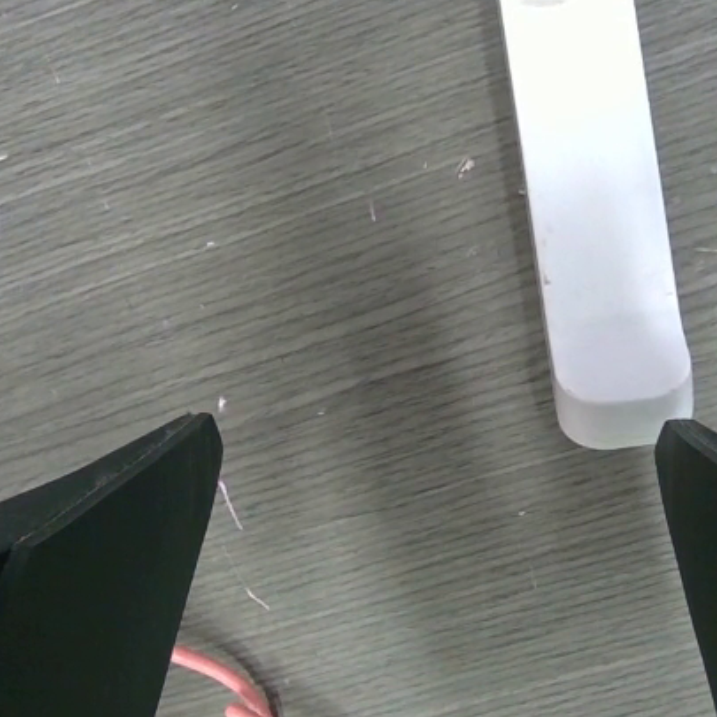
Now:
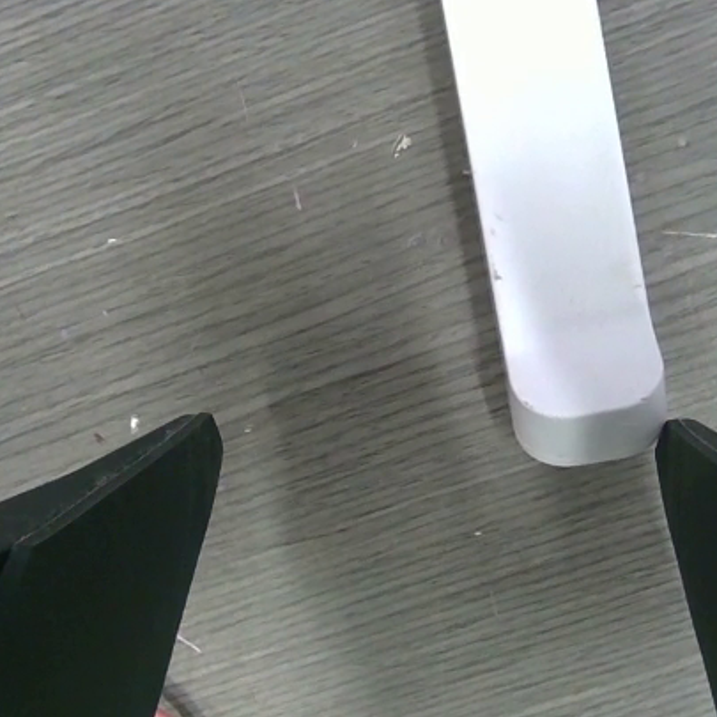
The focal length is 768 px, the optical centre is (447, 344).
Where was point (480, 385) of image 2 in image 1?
[528, 379]
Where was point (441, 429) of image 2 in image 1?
[492, 418]
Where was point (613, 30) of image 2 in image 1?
[655, 71]
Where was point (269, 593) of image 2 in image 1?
[333, 560]
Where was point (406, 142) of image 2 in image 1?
[469, 164]
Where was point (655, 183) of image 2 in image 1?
[689, 205]
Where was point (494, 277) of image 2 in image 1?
[544, 282]
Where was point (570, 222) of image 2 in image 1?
[612, 235]
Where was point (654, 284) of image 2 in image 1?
[685, 294]
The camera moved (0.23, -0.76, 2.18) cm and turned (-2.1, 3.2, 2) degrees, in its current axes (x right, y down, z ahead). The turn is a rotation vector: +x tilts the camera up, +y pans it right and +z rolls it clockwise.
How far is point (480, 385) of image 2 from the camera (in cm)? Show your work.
Same point in image 1: (528, 379)
Lens distortion: small
Without the rotation = (528, 379) rotated by (2.1, -3.2, -2) degrees = (485, 349)
Parallax in y = 349 - 385 = -36 px
Pixels from centre = 349 - 344 = 5 px
Depth = (focal length × move down - pixels from centre × move ahead) / parallax = (768 × (-0.76) - 5 × 2.18) / (-36) = (-583.68 - 10.9) / (-36) = -594.58 / (-36) = 16.5 cm
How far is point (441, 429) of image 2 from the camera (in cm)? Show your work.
Same point in image 1: (492, 418)
Lens distortion: small
Without the rotation = (492, 418) rotated by (2.1, -3.2, -2) degrees = (451, 389)
Parallax in y = 389 - 429 = -40 px
Pixels from centre = 389 - 344 = 45 px
Depth = (focal length × move down - pixels from centre × move ahead) / parallax = (768 × (-0.76) - 45 × 2.18) / (-40) = (-583.68 - 98.1) / (-40) = -681.78 / (-40) = 17.0 cm
